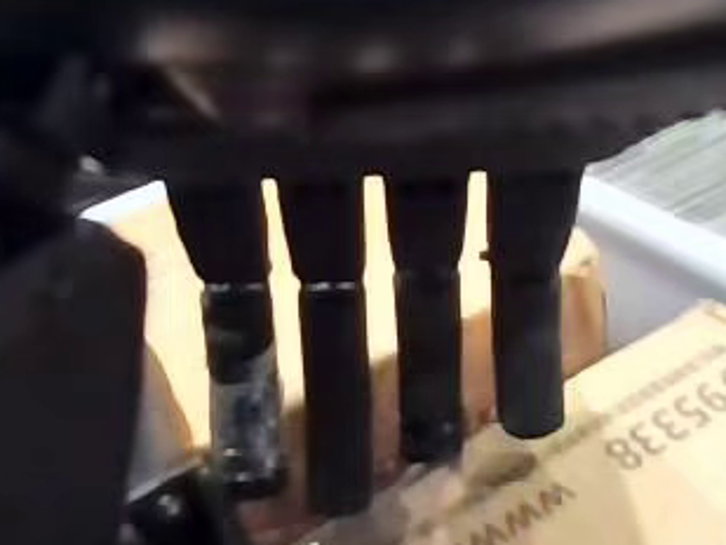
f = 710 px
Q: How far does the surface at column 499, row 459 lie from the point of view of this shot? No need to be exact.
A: around 0.16 meters
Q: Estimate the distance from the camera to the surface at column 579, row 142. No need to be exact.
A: around 0.07 meters
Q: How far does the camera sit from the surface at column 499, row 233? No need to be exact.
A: around 0.11 meters
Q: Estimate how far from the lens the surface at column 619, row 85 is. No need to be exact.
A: around 0.06 meters
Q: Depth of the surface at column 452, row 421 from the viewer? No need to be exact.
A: around 0.12 meters
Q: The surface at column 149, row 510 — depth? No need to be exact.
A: around 0.10 meters
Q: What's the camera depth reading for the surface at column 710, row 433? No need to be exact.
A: around 0.16 meters
